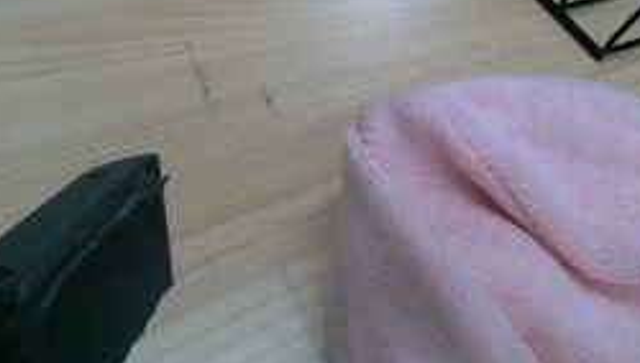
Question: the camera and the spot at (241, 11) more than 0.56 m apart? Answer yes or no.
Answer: No

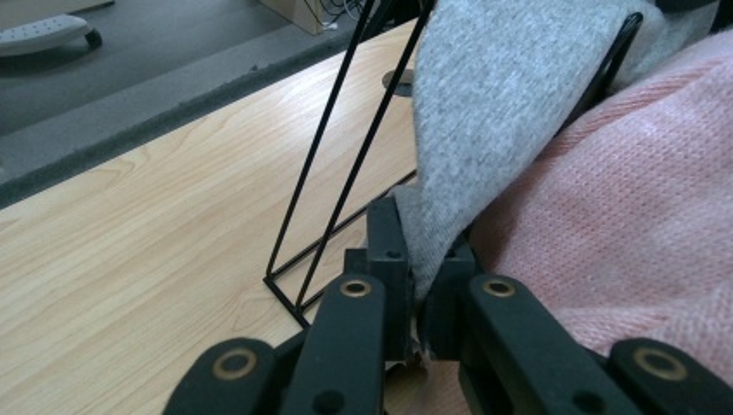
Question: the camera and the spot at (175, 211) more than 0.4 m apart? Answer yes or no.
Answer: No

